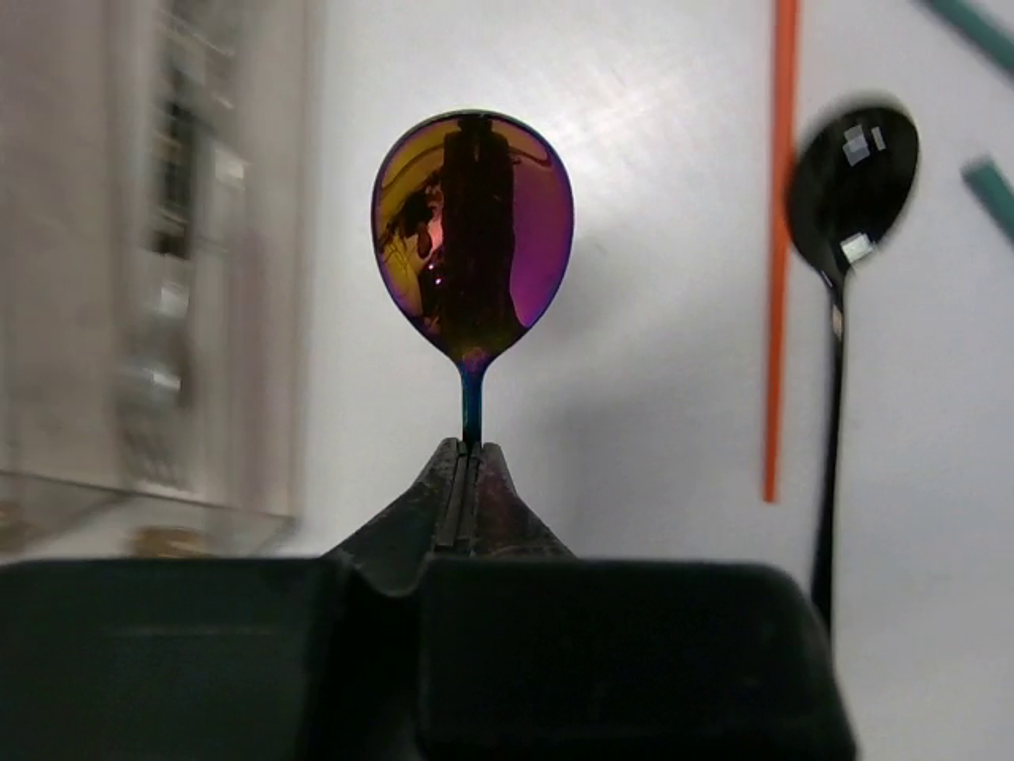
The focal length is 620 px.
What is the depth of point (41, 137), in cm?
24.5
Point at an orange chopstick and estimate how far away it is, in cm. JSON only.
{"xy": [780, 175], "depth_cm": 20.9}
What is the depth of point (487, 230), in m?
0.12
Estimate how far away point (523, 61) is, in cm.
21.5
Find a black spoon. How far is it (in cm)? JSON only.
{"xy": [853, 175], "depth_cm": 19.7}
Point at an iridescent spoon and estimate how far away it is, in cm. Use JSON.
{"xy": [472, 202], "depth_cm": 11.7}
